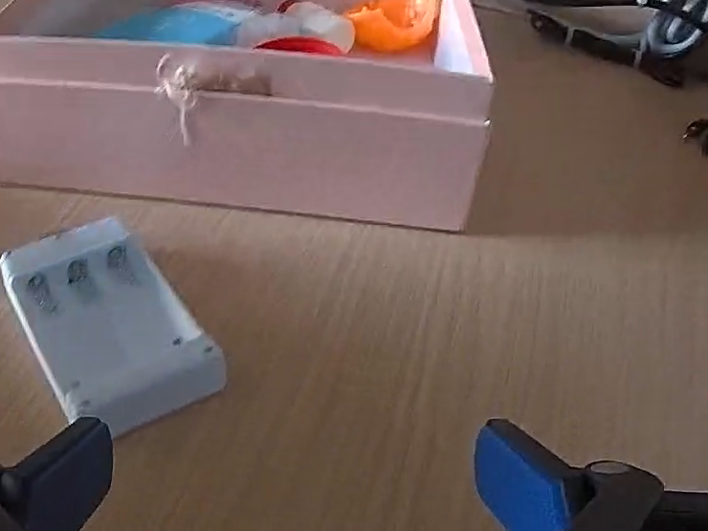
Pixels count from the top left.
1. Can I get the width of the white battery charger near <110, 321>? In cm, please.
4.9 centimetres, roughly.
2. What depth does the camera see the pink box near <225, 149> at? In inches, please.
It's 10.3 inches away.
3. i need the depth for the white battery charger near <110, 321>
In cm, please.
The depth is 21.4 centimetres.
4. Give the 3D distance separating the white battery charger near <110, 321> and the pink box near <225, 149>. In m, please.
approx 0.082 metres
